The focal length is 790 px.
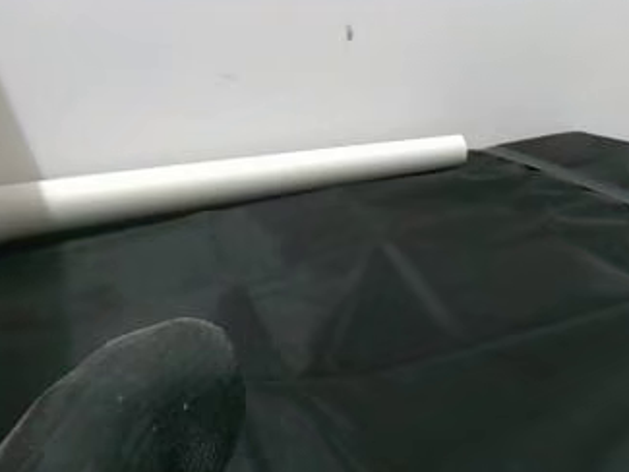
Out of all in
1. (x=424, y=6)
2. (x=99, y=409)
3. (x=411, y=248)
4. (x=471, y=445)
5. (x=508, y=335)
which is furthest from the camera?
(x=424, y=6)

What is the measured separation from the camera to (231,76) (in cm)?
58.4

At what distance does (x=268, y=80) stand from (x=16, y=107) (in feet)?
0.555

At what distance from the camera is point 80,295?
424 mm

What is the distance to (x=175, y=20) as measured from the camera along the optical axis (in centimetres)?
56.6

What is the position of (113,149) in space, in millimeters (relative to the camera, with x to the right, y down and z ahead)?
(-138, -59, 575)

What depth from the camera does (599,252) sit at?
412 mm

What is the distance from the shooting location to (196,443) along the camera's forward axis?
0.272 feet

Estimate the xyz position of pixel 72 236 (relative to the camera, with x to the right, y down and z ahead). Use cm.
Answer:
(-15.2, 0.2, 52.3)

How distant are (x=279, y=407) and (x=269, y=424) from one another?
12 millimetres

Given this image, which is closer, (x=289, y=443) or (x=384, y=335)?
(x=289, y=443)

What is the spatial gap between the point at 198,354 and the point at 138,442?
19 millimetres

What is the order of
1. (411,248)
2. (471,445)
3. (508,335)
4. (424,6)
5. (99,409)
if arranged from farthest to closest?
(424,6) → (411,248) → (508,335) → (471,445) → (99,409)

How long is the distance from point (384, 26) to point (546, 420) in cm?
40.4

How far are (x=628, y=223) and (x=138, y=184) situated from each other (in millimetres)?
321

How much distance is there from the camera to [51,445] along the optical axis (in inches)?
2.63

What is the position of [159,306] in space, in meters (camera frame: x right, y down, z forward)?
(-0.076, 0.036, 0.401)

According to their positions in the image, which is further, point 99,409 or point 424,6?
point 424,6

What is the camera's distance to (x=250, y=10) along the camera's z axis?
577 mm

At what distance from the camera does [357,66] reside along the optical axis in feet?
1.989

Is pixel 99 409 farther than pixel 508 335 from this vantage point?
No

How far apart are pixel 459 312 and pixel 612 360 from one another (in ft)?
0.261

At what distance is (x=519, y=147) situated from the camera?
2.084 ft
